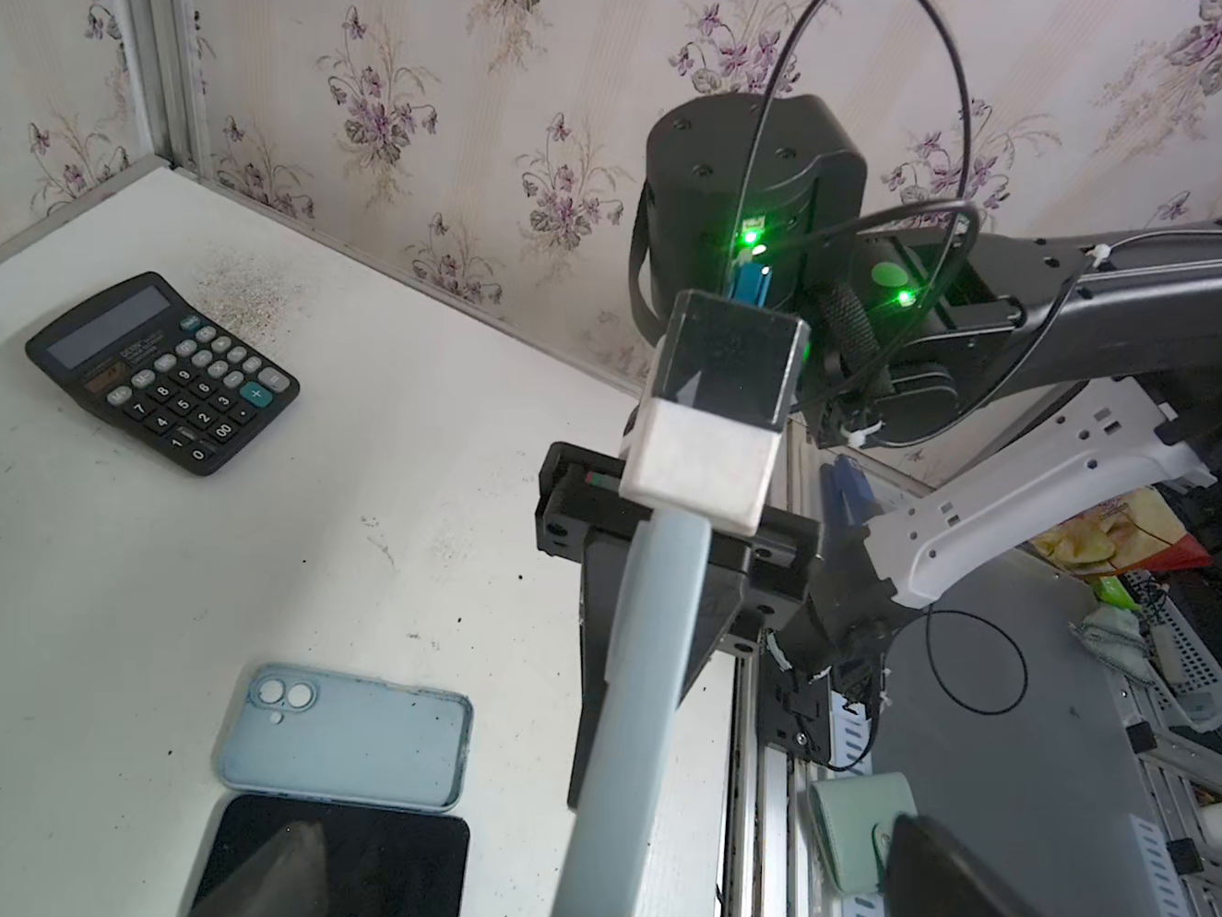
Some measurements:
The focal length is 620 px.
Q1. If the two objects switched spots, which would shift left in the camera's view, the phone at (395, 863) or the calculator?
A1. the phone

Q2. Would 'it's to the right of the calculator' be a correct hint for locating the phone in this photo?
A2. yes

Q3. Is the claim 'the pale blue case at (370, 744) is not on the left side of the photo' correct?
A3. no

